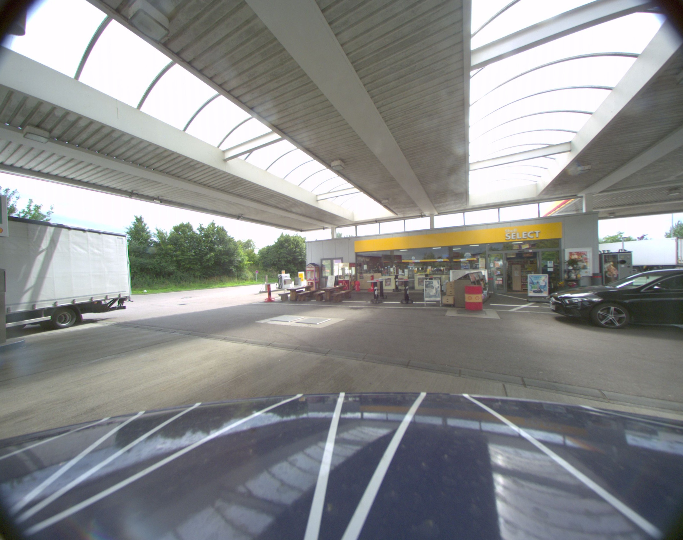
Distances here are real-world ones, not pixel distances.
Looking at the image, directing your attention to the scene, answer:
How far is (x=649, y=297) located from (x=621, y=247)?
35.8 meters

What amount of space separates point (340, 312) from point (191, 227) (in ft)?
93.6

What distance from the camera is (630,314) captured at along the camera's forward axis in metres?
5.83

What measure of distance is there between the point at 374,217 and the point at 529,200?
8.43 meters

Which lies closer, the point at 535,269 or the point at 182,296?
the point at 535,269

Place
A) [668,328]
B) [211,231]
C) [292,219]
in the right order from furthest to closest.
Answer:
[211,231] → [292,219] → [668,328]

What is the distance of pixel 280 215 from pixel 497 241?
12189 millimetres

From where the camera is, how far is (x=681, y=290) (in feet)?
20.3

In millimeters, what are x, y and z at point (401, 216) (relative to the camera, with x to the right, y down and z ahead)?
(3816, -3605, 15473)

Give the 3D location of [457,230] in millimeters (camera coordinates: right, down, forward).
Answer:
(6801, -2507, 14265)

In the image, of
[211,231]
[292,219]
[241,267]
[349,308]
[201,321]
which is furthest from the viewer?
[241,267]

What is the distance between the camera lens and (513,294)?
1335cm

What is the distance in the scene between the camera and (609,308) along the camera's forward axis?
599cm

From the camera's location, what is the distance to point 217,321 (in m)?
9.30

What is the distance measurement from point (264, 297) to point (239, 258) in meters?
19.0

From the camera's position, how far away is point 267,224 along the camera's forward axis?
16.7 m

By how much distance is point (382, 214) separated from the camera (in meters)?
15.7

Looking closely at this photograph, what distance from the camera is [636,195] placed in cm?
1222

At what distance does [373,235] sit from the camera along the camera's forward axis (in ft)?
54.5

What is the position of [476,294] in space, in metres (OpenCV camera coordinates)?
(4.77, 0.79, 8.58)

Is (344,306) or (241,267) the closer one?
(344,306)

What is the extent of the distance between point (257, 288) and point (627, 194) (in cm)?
2920

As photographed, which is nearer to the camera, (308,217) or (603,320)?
(603,320)
